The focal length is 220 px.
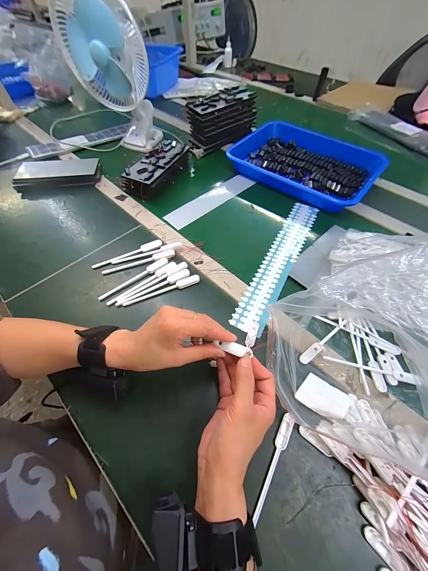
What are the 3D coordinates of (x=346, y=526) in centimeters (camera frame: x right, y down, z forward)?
(14.9, 27.1, 22.4)

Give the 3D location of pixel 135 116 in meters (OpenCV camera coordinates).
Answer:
(-0.234, -0.499, 0.696)

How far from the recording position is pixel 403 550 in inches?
8.10

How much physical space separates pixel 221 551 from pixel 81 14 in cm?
93.4

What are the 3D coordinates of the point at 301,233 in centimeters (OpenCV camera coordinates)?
(19.7, -11.0, 50.0)

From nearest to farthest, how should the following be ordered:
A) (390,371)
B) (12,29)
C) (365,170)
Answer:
(390,371) < (365,170) < (12,29)

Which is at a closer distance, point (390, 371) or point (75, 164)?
point (390, 371)

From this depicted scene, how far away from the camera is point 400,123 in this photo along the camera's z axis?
2.484 feet

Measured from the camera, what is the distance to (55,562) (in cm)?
18.2

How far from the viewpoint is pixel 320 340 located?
0.35 meters

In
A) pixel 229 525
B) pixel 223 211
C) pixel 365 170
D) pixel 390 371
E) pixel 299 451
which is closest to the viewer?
pixel 229 525

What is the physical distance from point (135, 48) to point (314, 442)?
2.879 feet

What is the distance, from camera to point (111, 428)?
0.28 metres

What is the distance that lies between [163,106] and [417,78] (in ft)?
5.28

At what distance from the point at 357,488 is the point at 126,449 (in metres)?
0.29

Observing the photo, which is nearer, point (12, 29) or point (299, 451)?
point (299, 451)

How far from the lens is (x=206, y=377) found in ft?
1.06

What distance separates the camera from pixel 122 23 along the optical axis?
568 millimetres

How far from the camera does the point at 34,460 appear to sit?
0.772 ft

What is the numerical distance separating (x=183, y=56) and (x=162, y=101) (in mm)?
513

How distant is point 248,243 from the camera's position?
0.48m

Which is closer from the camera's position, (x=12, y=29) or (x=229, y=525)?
(x=229, y=525)

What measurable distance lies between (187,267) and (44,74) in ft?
3.38
